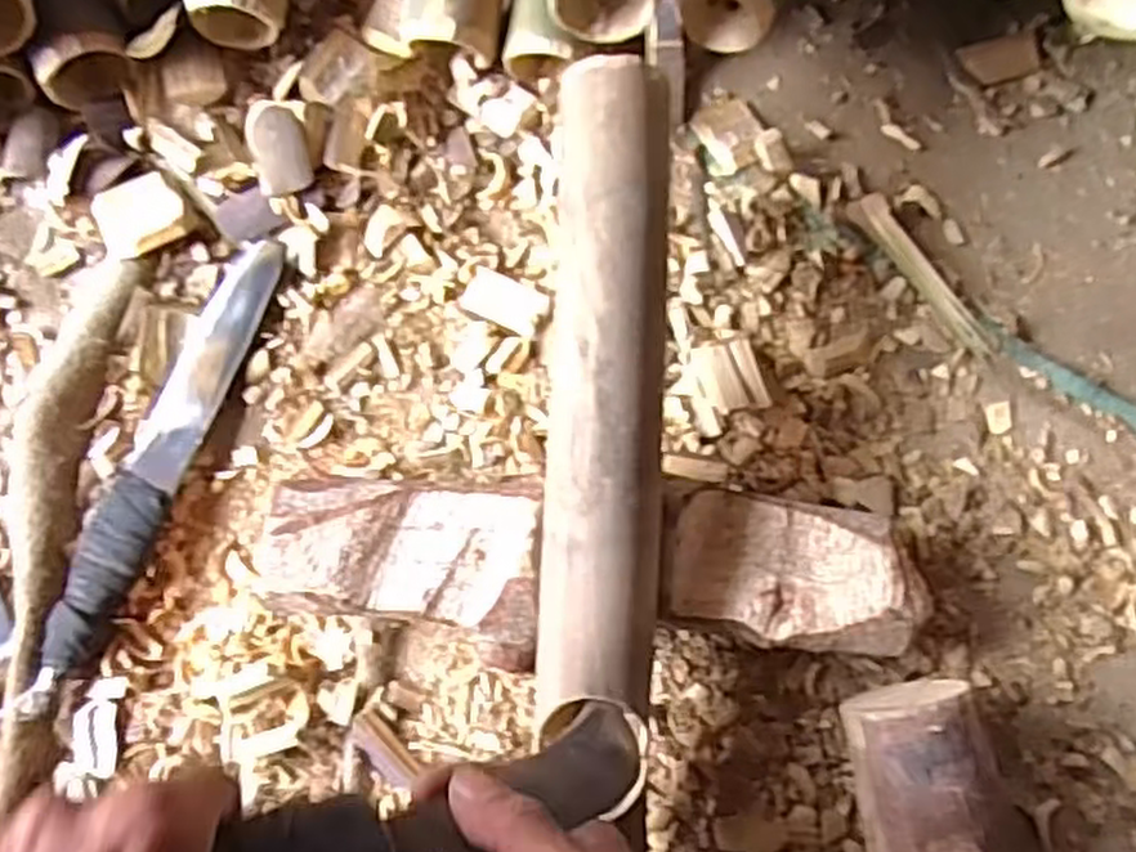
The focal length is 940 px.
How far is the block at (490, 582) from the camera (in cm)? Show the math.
Edges: (256, 574), (927, 582)
Actual span parallel to the image plane ~ 34.4 cm
Span in the image = sqrt((927 - 256)**2 + (582 - 574)**2) = 671 px
Distance from the camera = focal length * actual span / span in the image = 940 * 34.4 / 671 = 48.2 cm
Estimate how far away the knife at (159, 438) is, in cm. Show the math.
Edges: (265, 238), (49, 670)
Actual span parallel to the image plane ~ 26.9 cm
Span in the image = sqrt((265 - 49)**2 + (670 - 238)**2) = 483 px
Distance from the camera = focal length * actual span / span in the image = 940 * 26.9 / 483 = 52.4 cm
